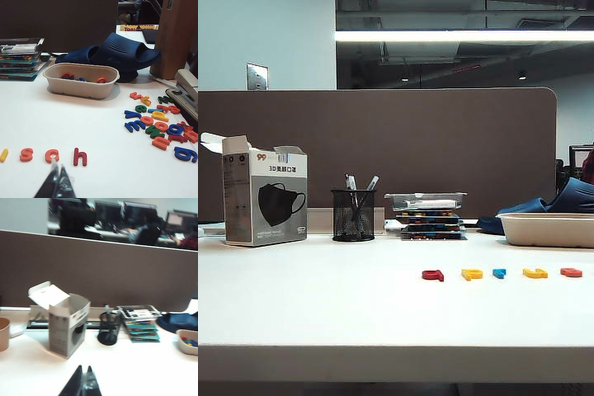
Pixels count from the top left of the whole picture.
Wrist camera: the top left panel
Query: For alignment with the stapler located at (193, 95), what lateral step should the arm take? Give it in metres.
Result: right by 0.241
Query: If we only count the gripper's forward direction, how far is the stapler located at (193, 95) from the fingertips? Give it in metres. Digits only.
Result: 0.275
